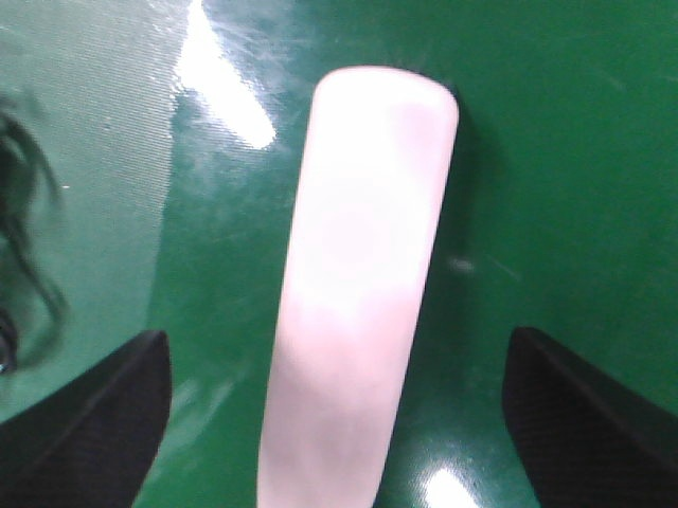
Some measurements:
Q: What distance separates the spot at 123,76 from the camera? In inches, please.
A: 7.6
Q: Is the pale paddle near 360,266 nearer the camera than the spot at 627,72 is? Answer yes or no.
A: yes
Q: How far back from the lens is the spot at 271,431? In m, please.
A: 0.160
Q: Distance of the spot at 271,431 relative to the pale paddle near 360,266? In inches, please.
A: 2.4
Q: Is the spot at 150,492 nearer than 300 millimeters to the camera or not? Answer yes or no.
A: yes
